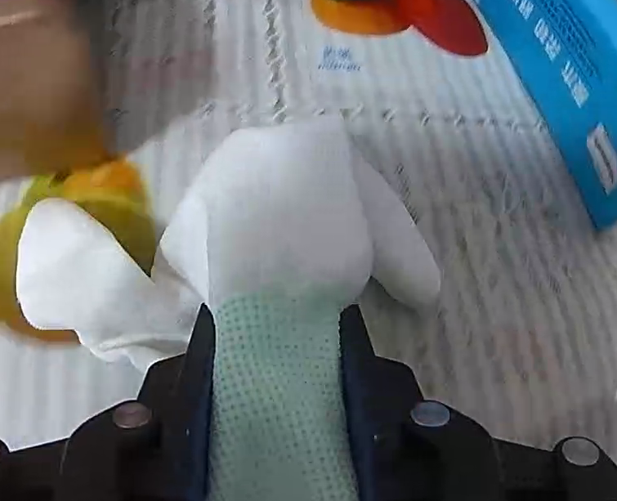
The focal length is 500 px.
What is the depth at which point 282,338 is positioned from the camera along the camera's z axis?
101mm

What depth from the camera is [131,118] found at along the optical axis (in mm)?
154

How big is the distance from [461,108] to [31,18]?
0.501 feet

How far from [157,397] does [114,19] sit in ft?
0.504

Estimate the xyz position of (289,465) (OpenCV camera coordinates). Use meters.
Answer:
(-0.003, 0.038, 0.083)

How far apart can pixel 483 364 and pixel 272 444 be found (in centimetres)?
7.9

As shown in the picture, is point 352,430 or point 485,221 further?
point 485,221

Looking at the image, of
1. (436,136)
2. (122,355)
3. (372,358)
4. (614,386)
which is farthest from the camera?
(436,136)

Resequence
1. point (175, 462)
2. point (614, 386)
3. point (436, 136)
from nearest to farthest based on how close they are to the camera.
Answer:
point (175, 462)
point (614, 386)
point (436, 136)

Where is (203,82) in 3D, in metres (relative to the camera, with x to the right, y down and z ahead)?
(-0.037, -0.059, 0.166)

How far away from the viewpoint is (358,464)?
80 mm

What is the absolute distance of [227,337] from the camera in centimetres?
9.9

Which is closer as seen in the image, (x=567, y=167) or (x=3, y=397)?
(x=3, y=397)

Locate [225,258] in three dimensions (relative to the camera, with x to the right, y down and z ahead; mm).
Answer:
(-17, 2, 100)

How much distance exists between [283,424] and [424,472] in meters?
0.028

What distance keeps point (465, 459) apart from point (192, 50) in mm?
162

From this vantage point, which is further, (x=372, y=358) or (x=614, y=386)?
(x=614, y=386)

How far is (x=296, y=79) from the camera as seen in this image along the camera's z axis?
0.174 m

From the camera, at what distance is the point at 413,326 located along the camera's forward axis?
0.141m

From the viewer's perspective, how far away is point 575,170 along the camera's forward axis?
0.174 m

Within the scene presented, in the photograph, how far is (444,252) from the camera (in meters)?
0.154

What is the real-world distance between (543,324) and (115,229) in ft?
0.444

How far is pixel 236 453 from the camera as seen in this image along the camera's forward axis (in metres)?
0.084
